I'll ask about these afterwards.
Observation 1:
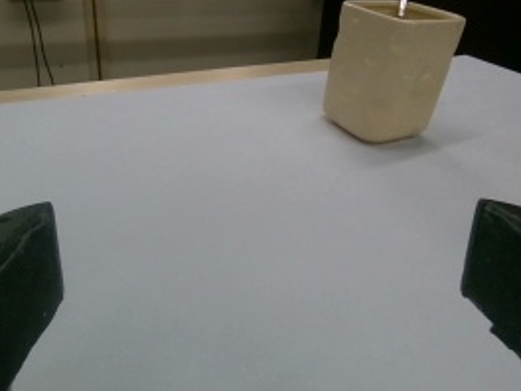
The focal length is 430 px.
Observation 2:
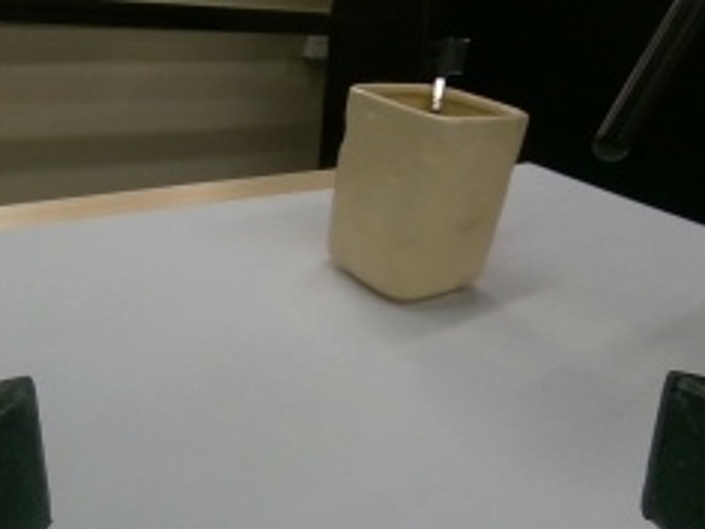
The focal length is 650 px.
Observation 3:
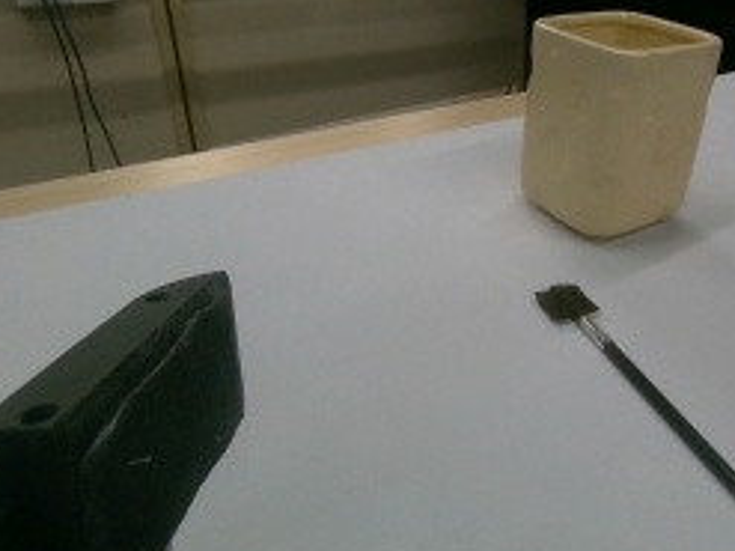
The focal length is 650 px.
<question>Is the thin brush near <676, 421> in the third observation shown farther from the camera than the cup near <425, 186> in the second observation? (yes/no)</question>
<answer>no</answer>
